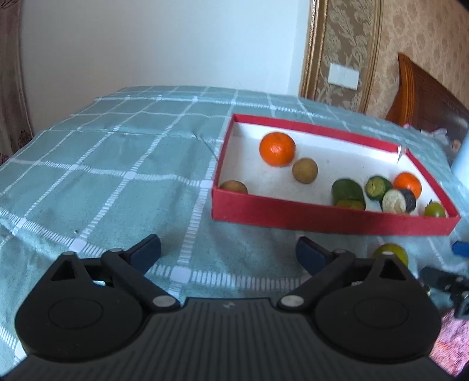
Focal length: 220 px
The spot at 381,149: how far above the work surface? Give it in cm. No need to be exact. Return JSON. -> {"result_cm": 2}
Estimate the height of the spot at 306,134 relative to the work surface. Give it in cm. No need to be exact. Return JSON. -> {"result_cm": 2}
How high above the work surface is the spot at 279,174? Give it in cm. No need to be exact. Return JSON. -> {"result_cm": 0}
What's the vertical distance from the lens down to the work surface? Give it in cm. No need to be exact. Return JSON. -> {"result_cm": 13}
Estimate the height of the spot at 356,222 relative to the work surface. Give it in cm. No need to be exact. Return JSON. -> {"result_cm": 2}
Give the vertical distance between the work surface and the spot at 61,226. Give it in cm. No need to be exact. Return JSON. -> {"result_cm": 0}
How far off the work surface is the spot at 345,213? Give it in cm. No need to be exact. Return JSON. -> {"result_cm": 3}
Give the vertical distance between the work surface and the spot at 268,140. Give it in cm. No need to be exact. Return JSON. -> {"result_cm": 3}
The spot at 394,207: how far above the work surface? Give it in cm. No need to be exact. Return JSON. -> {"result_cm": 2}
